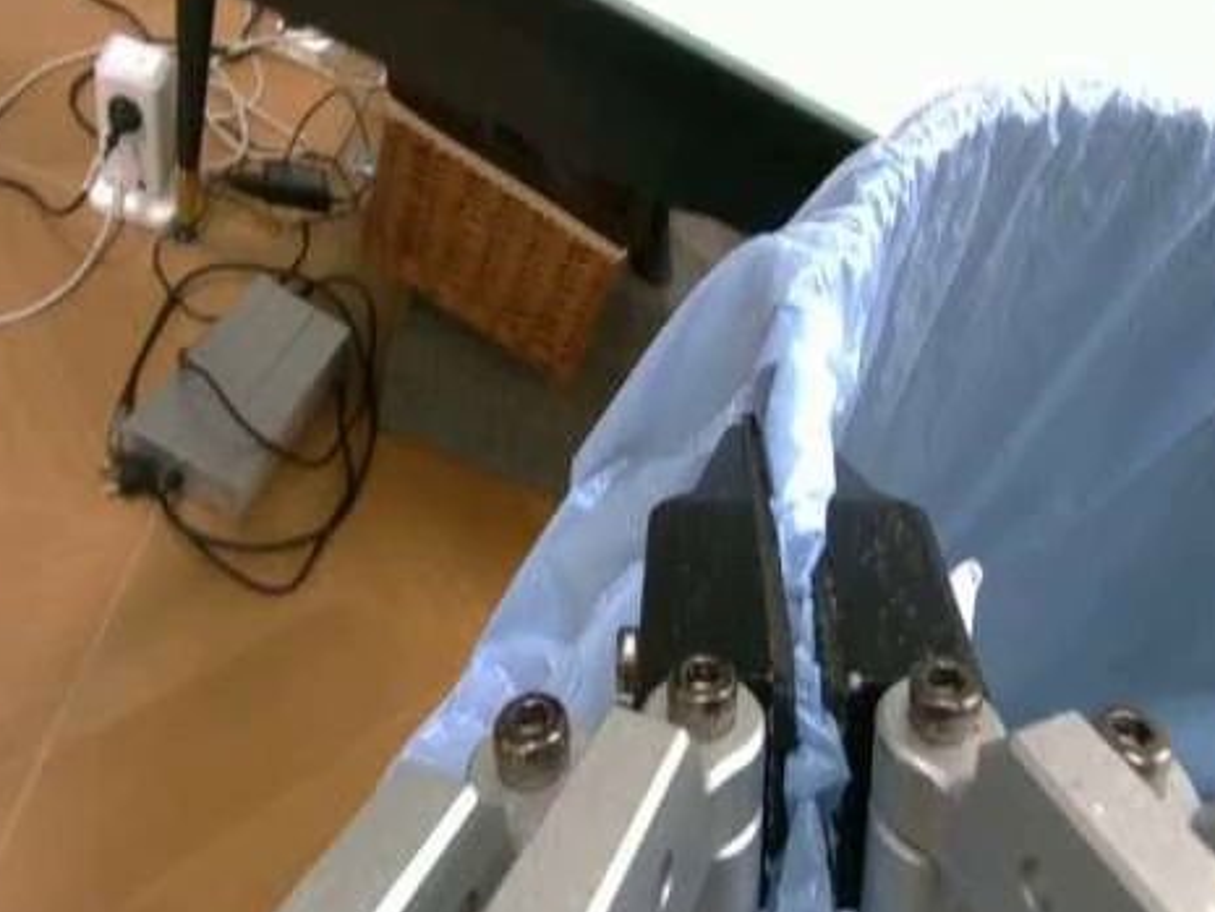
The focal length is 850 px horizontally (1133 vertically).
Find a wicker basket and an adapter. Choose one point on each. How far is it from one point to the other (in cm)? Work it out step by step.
Wicker basket: pixel (469, 236), depth ≈ 101.4 cm
Adapter: pixel (131, 69), depth ≈ 102.9 cm
Difference across the image ≈ 44.8 cm
Depth difference = 102.9 - 101.4 = 1.5 cm
Straight-line distance = sqrt(difference across the image^2 + depth difference^2) = sqrt(44.8^2 + 1.5^2) = 44.8 cm
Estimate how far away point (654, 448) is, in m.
0.16
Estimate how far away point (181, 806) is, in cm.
79.1
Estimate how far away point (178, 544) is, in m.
0.92
